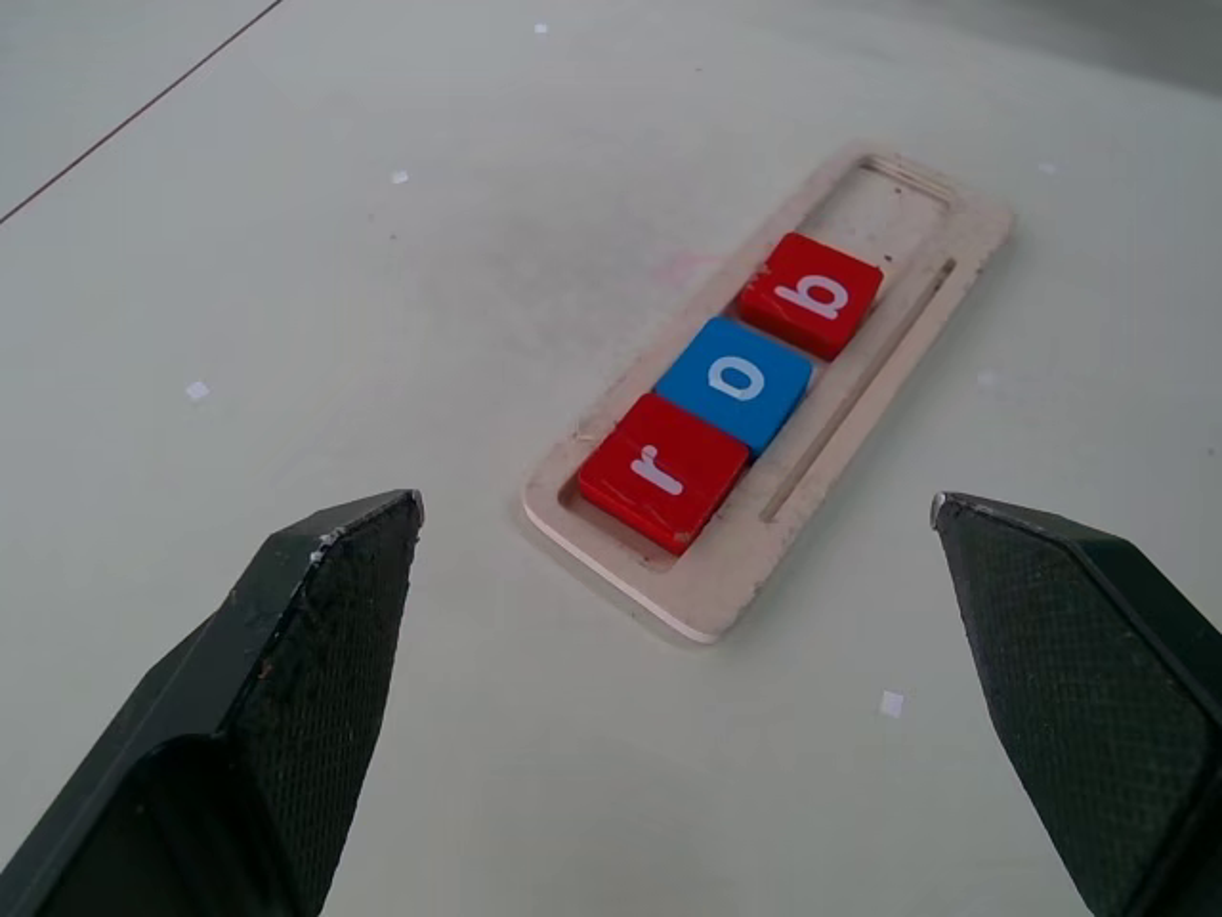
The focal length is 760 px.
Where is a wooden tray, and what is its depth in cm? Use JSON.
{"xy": [875, 205], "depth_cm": 23.0}
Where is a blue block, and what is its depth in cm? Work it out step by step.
Location: (739, 381)
Edges: (688, 347), (788, 414)
Size in pixels = √((788 − 688)² + (414 − 347)²) = 120 px
Actual size ≈ 3.1 cm
Distance from the camera = focal length × actual size ÷ size in pixels = 760 × 3.1 ÷ 120 = 19.6 cm
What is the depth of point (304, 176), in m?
0.233
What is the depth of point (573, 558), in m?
0.174
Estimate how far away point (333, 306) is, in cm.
20.9
